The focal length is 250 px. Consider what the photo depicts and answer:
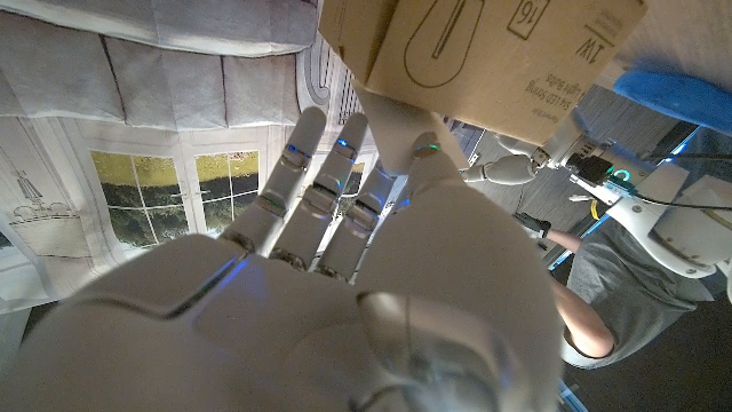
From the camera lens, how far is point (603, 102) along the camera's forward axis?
56.09 inches

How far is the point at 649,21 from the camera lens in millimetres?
170

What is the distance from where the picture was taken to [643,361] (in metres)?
1.51

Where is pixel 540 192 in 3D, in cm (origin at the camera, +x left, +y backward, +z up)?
(-122.5, -179.9, 13.8)

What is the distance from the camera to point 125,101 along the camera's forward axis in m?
0.50

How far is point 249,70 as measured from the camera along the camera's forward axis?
0.56 meters

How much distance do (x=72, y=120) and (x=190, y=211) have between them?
26.0 cm

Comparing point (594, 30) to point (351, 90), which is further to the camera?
point (351, 90)

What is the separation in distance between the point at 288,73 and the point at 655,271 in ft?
4.51

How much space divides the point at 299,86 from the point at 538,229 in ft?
5.54

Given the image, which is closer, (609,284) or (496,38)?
(496,38)

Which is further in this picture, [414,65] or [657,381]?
[657,381]

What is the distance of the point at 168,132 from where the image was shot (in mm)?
544

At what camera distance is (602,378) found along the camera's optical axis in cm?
167.1

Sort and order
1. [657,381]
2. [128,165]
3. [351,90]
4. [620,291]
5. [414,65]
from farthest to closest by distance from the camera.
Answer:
[657,381]
[620,291]
[351,90]
[128,165]
[414,65]

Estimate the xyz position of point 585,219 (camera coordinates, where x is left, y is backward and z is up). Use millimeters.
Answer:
(-1382, -1615, -30)

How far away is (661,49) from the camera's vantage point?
21.0cm

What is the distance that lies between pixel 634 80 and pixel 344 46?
0.37 meters

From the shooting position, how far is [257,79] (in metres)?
0.58

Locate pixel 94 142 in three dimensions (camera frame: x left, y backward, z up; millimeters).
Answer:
(558, -520, 135)

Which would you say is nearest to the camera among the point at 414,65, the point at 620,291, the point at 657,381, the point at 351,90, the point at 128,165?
the point at 414,65

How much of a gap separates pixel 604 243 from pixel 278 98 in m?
1.37

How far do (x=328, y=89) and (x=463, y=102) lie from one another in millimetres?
609
